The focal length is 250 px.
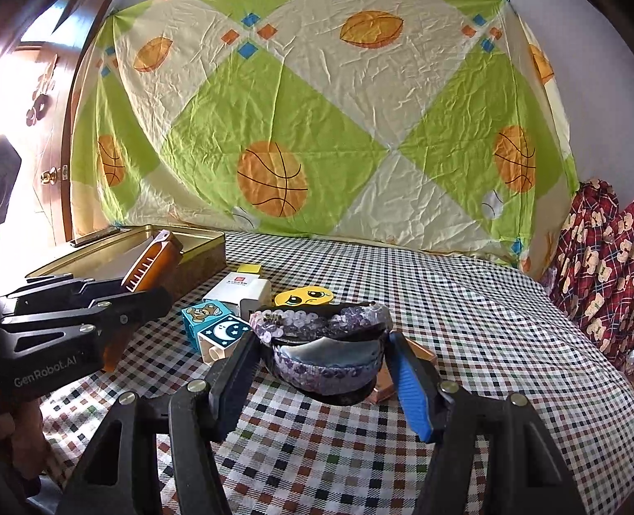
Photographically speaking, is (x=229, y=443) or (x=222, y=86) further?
(x=222, y=86)

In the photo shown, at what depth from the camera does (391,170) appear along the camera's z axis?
46.5cm

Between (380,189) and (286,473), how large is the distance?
0.477 meters

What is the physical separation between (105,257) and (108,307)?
1.100 feet

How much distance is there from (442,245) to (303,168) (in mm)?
331

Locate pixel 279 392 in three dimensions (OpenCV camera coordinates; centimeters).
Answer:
(-2.8, 9.7, 16.3)

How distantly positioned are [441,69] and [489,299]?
0.471m

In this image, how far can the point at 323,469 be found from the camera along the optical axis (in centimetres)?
10.5

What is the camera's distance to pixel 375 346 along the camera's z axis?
0.095 m

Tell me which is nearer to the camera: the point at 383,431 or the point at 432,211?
the point at 383,431

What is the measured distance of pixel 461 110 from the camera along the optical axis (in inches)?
15.84

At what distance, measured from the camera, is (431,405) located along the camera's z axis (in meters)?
0.063

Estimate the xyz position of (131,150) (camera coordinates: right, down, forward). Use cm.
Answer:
(-49.5, -29.3, 50.0)

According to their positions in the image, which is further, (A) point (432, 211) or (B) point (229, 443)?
(A) point (432, 211)

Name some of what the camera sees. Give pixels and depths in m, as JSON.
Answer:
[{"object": "sequined purple hair clip", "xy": [322, 348], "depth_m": 0.092}]

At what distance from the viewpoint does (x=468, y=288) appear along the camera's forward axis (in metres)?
0.348

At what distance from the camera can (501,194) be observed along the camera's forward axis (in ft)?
1.440

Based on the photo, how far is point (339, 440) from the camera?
12.5 cm
